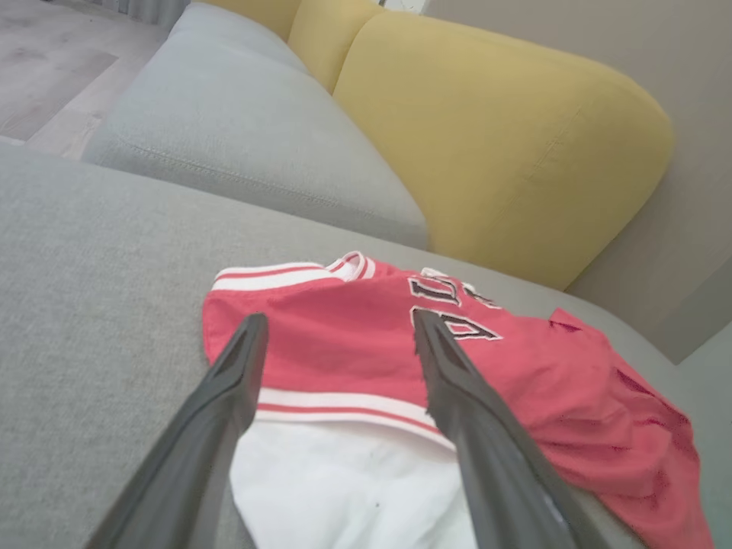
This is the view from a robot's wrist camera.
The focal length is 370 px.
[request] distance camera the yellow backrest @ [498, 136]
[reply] Looks like 66.3 centimetres.
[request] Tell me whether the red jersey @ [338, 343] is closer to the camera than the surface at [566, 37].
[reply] yep
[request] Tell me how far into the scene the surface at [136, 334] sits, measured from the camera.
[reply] About 18.8 centimetres.
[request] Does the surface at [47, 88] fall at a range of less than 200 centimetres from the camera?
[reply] yep
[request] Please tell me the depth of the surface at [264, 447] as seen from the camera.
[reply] Its depth is about 16.8 centimetres.
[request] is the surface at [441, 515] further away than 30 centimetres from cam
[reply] nope
